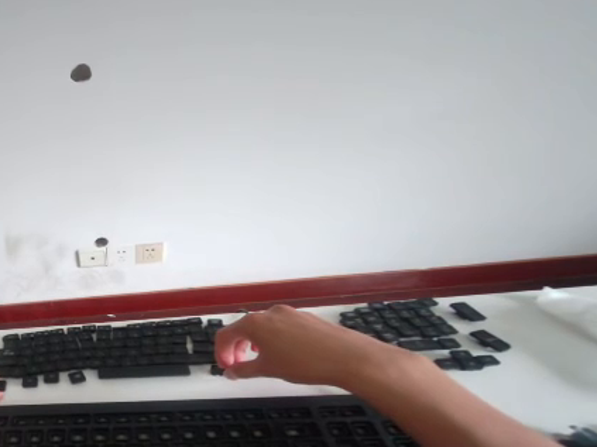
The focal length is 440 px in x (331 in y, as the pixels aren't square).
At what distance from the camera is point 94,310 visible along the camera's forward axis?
143.6cm

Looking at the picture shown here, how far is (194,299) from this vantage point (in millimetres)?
1551

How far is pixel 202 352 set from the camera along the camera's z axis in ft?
1.476

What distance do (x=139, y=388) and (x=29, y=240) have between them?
3.161 feet

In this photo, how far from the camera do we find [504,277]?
1983 millimetres

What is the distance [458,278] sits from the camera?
6.122 feet

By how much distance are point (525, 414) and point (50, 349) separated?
42.8cm

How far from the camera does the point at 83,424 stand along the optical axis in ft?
1.029

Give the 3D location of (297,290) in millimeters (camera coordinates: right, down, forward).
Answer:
(20, 286, 1638)

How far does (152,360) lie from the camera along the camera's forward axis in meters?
0.414

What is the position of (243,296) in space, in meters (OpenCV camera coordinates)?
(-0.146, 0.307, 1.592)

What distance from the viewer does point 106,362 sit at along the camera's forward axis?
0.397 meters

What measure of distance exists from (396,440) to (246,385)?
0.122 meters

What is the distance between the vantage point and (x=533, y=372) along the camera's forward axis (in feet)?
1.688

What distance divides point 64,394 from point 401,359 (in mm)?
275

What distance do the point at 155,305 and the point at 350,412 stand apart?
48.00 inches

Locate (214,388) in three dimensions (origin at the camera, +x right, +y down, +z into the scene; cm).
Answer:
(-5.7, 19.3, 39.4)
